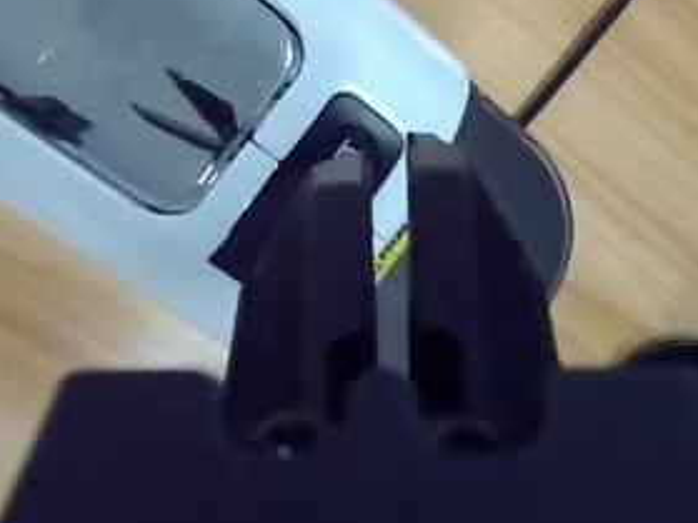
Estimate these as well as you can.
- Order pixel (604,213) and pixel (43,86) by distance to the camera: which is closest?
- pixel (43,86)
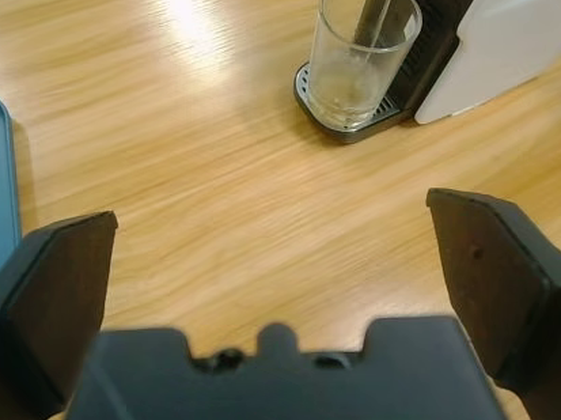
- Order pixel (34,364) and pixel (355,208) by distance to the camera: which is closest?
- pixel (34,364)
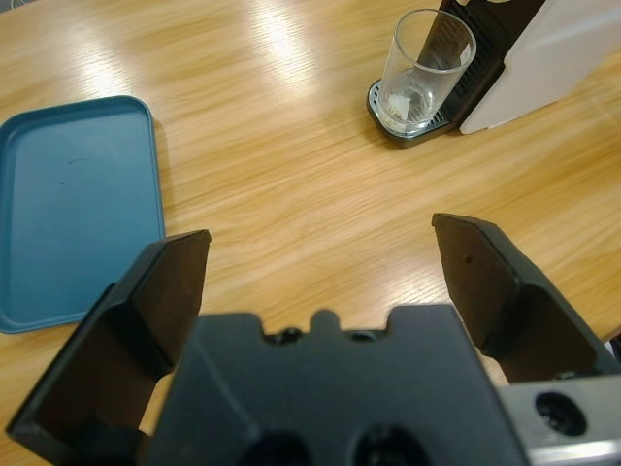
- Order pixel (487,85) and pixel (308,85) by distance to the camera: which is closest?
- pixel (487,85)
